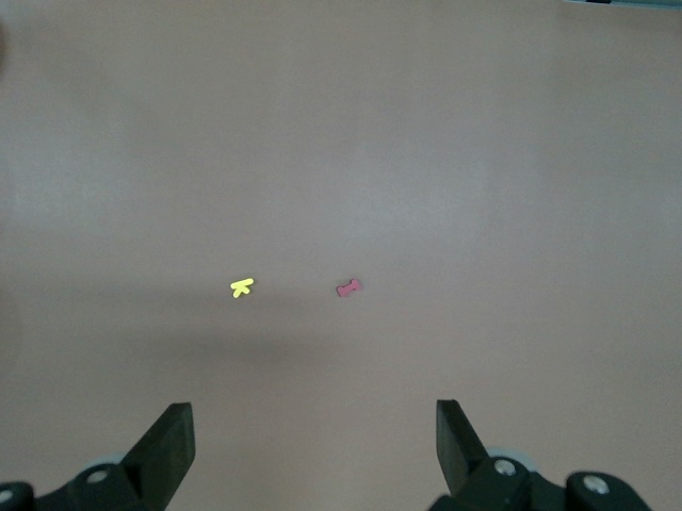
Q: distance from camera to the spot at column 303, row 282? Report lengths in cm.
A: The camera is 61.4 centimetres from the spot at column 303, row 282.
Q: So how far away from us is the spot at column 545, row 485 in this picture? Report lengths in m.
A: Somewhere near 0.104 metres.
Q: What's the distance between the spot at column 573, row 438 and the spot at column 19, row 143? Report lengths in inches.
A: I get 37.2 inches.
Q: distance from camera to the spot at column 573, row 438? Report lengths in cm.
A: It's roughly 63.6 centimetres from the lens.
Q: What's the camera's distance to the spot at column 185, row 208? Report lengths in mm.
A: Approximately 605 millimetres.
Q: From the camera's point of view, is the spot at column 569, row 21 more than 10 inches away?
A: Yes
